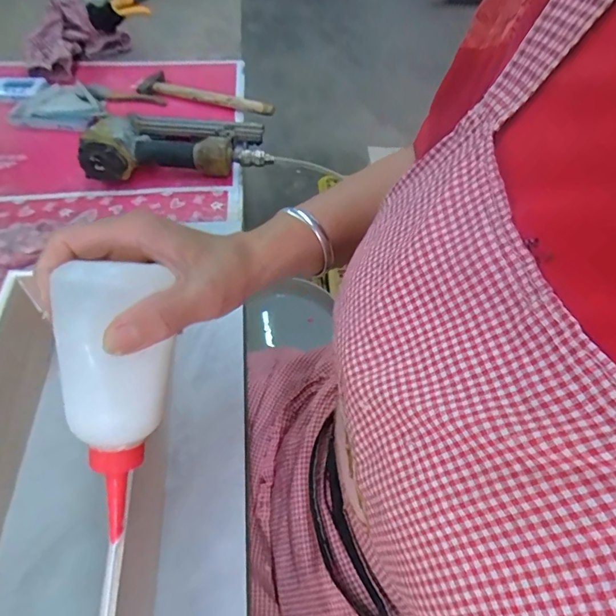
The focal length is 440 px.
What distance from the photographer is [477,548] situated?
0.153m

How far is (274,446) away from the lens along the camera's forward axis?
0.475m

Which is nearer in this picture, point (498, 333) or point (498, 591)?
point (498, 591)

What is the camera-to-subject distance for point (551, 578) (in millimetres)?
134

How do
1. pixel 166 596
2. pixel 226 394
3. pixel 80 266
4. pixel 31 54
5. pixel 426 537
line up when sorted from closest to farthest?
pixel 426 537 < pixel 80 266 < pixel 166 596 < pixel 226 394 < pixel 31 54

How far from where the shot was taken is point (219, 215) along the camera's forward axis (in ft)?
1.908

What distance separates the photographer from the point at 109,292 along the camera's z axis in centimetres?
22.5

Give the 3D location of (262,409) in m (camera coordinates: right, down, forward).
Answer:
(-0.052, 0.116, 0.502)

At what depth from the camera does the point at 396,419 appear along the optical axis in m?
0.190

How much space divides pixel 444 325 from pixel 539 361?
0.045m

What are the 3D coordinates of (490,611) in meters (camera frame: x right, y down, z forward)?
(0.061, 0.102, 0.147)

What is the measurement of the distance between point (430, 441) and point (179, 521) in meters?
0.255

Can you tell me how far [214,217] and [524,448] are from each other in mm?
502

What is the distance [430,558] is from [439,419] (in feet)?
0.171

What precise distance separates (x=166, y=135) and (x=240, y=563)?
58.1 centimetres

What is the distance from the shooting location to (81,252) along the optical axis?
0.811ft

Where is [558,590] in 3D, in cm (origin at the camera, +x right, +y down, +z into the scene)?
(7.6, 8.5, 13.2)

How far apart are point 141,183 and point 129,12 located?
2.040 ft

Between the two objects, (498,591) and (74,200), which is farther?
(74,200)

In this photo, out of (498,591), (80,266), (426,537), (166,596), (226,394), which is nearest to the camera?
(498,591)

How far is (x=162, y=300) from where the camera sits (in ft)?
0.769

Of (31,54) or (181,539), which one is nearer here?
(181,539)

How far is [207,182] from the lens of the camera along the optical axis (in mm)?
623
